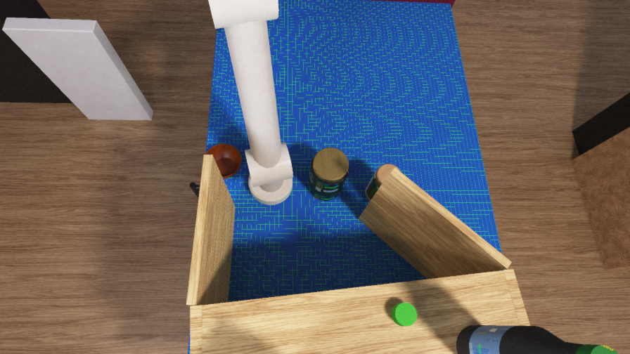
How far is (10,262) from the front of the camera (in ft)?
5.267

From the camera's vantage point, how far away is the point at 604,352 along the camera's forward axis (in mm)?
317

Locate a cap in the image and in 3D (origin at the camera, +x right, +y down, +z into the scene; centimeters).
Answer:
(403,314), at (12.3, 19.1, 51.8)

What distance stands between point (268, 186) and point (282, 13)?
1.900 ft

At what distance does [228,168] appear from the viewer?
0.916 m

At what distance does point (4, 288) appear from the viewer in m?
1.567

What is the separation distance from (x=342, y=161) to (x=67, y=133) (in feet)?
5.439

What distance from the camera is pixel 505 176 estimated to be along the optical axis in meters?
1.926

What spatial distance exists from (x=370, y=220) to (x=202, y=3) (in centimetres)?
193.2

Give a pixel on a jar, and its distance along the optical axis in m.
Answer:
(328, 173), 0.785 m

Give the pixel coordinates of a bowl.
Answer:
(226, 159)

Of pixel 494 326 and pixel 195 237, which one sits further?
pixel 195 237

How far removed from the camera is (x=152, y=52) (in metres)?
2.050

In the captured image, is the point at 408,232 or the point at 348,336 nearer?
the point at 348,336

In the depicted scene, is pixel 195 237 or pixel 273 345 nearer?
pixel 273 345

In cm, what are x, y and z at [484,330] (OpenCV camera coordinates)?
(21.6, 19.5, 47.5)

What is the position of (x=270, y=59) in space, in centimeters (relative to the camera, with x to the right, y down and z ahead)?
(-6.9, -18.3, 58.1)

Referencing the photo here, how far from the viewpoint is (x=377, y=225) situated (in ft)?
2.721

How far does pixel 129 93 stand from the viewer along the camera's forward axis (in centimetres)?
167.5

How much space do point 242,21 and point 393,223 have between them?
474mm
